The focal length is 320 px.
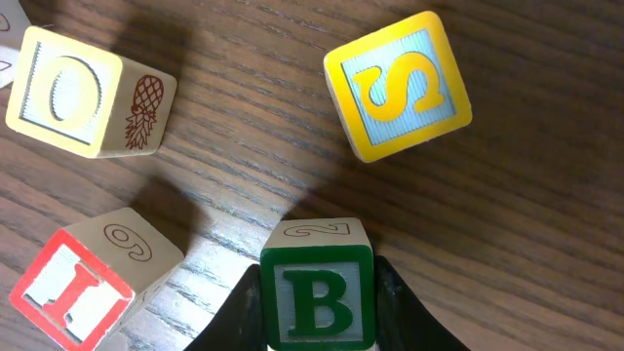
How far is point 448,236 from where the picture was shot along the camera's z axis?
0.111 m

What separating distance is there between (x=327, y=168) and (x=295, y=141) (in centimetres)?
1.4

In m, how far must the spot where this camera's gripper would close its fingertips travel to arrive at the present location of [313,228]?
0.019

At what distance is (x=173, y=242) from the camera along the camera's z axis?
12.0cm

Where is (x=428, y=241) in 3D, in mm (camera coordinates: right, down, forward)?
(42, 24, 112)

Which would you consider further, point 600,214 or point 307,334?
point 600,214

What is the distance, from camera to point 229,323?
2.45 inches

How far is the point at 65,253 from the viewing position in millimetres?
91

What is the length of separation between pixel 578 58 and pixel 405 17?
5.7cm

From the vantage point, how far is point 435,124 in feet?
0.258

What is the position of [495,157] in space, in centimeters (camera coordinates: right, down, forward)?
(6.3, -0.6, 10.7)

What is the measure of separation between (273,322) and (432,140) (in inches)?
3.01

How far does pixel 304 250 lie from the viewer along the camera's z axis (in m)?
0.084

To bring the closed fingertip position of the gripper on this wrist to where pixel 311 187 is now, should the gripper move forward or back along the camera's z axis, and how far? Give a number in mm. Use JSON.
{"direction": "forward", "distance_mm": 18}

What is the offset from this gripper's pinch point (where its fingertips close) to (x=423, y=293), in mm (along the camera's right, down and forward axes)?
(42, 8, 19)

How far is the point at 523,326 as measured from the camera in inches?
4.39

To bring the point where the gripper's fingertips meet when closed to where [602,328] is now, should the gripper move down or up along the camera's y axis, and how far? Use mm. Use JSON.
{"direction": "down", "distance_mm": 19}

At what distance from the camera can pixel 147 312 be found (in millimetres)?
124

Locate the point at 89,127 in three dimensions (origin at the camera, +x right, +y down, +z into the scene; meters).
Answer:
(-0.061, -0.013, 0.087)

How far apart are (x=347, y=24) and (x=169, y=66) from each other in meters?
0.065

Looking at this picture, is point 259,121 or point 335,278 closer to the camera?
point 335,278

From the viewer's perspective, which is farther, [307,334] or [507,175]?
[507,175]

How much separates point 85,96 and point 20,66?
20 mm

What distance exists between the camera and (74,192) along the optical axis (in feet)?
0.399
